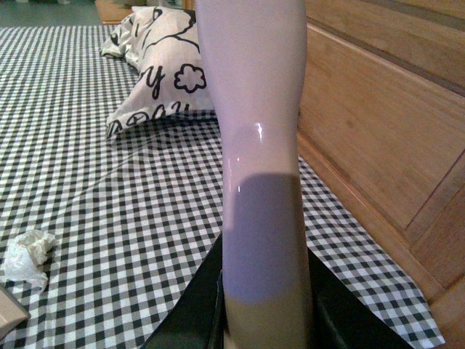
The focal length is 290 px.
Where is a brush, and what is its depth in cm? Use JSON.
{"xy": [258, 145], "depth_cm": 8.0}
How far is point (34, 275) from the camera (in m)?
0.360
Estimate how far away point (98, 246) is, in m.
0.408
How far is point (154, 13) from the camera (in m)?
0.747
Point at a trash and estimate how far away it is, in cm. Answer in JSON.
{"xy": [28, 259], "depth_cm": 36.2}
